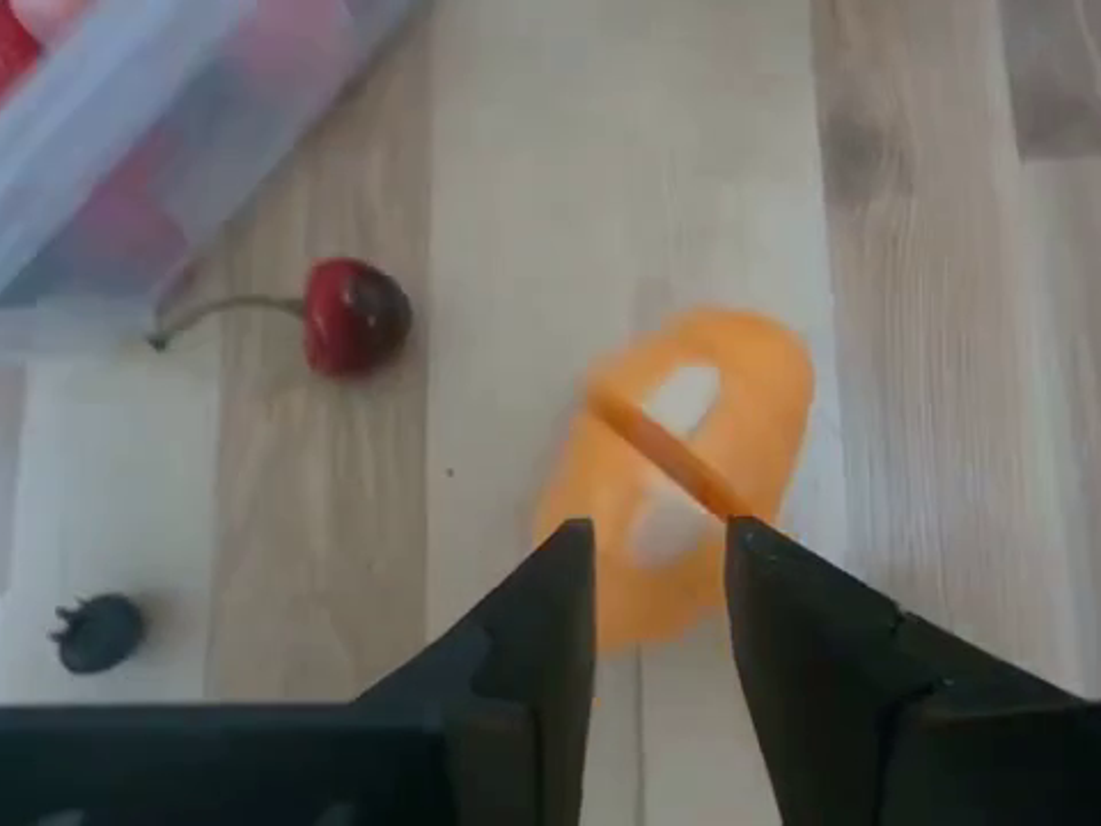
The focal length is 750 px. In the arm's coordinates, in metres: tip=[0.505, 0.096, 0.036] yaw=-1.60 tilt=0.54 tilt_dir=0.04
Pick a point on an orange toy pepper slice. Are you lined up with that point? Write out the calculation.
Orange toy pepper slice: pixel (691, 448)
Going straight down, the gripper lands at: (660, 546)
Gap right in the image ≈ 0.005 m
Gap up in the image ≈ 0.016 m
Image right, in the arm's axes = (cos(yaw), sin(yaw)) = (cos(-1.60), sin(-1.60)) = (-0.029, -1.000)
Image up, in the arm's axes = (-sin(yaw), cos(yaw)) = (1.000, -0.029)
Move = gap right · image right + gap up · image up = 0.005 · (-0.029, -1.000) + 0.016 · (1.000, -0.029) = (0.016, -0.005) m
Target = tip + move = (0.505, 0.096) + (0.016, -0.005) = (0.521, 0.091) m
Distance to move = √(0.016² + (-0.005)²) = 0.017 m
Lined up (within 0.02 m)? 0.017 < 0.02, so yes
